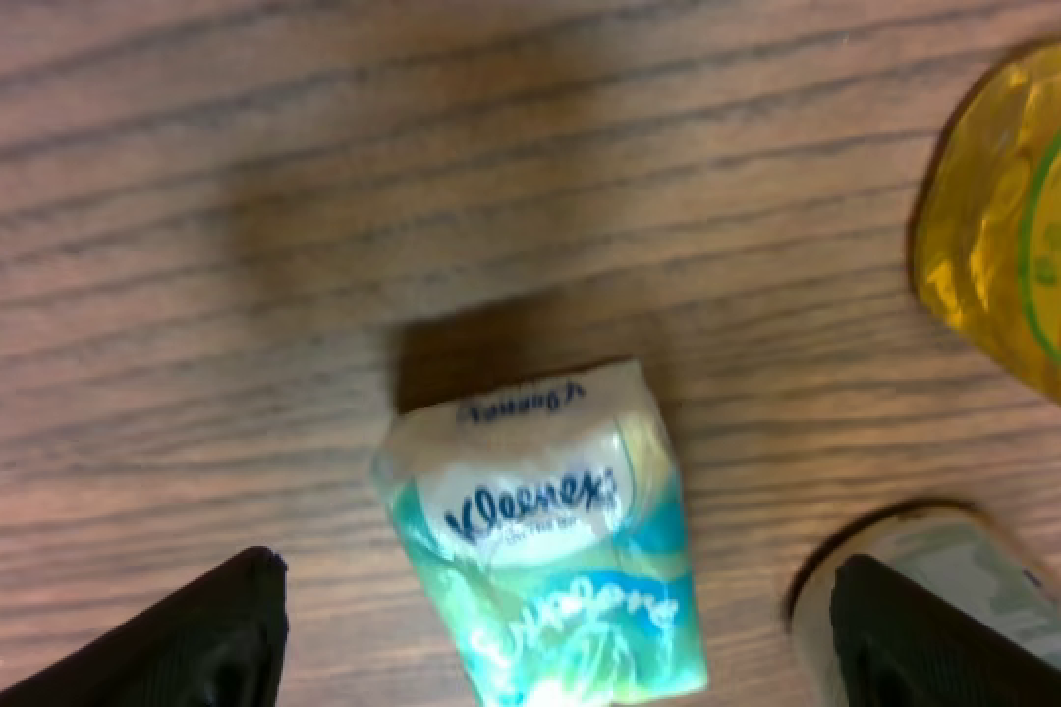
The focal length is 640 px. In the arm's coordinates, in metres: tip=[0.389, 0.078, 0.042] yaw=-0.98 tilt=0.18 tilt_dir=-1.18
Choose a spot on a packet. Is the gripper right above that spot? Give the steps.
Packet: at (527, 472)
Spot straight below the gripper: (559, 516)
Offset right in the image: about -0.004 m
Offset up in the image: about 0.008 m
Image right, in the arm's axes = (cos(yaw), sin(yaw)) = (cos(-0.98), sin(-0.98)) = (0.557, -0.830)
Image up, in the arm's axes = (-sin(yaw), cos(yaw)) = (0.830, 0.557)
Move = offset right * image right + offset up * image up = -0.004 * (0.557, -0.830) + 0.008 * (0.830, 0.557) = (0.004, 0.008) m
New position = tip + move = (0.389, 0.078) + (0.004, 0.008) = (0.393, 0.086) m
Length of the move = sqrt(0.004^2 + 0.008^2) = 0.009 m
Lined up (within 0.02 m)? 0.009 < 0.02, so yes
